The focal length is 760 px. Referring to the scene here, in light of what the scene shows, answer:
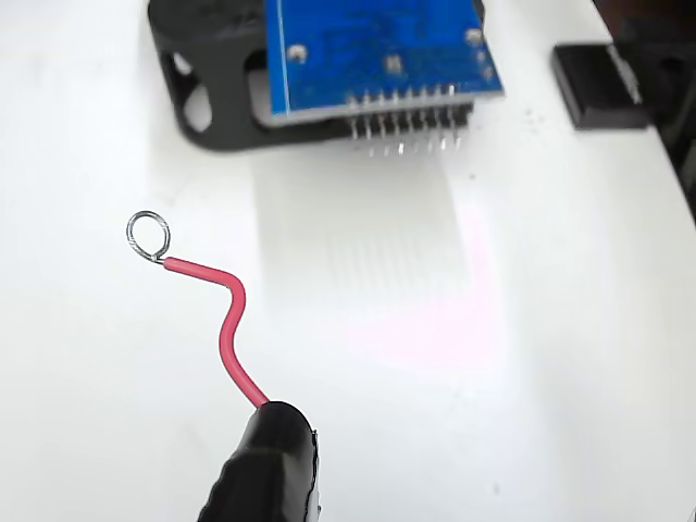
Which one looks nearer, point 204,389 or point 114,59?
point 204,389

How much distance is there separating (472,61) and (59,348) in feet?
0.706

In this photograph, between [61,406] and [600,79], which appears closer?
[61,406]

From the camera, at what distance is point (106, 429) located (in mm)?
289

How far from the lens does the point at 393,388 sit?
0.299 meters

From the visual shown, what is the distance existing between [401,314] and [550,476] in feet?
0.308

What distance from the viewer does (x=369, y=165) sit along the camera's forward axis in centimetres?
35.7

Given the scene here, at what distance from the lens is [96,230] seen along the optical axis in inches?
13.39

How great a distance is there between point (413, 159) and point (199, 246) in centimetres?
11.0

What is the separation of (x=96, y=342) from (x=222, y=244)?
7.4 cm

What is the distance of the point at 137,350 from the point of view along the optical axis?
12.12 inches

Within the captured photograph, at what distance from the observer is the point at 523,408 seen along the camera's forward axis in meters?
0.294

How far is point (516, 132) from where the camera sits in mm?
367

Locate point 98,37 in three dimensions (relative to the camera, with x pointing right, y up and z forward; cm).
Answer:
(-16.6, 14.0, 41.3)

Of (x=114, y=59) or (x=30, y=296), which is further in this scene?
(x=114, y=59)

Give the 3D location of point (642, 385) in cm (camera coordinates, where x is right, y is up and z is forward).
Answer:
(11.6, -5.2, 29.5)

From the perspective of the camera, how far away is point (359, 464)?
283mm

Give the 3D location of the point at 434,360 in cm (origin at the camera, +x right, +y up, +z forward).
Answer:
(2.7, -4.0, 30.5)

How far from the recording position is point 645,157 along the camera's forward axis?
359 mm

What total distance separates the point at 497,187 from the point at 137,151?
18.1cm

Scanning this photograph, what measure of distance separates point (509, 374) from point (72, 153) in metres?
0.247
